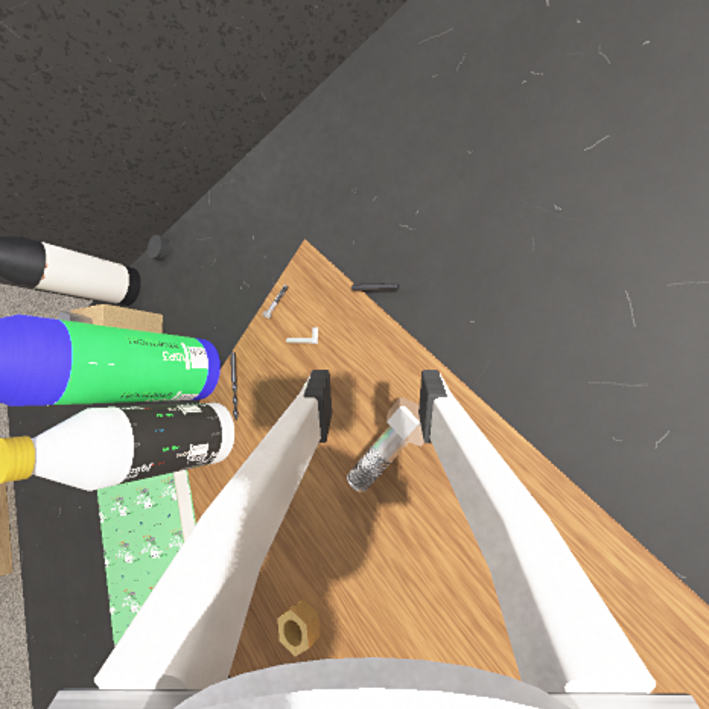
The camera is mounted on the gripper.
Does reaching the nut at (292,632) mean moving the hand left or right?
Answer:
Left
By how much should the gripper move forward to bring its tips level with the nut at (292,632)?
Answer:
2.3cm
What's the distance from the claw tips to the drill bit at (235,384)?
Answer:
24.9cm
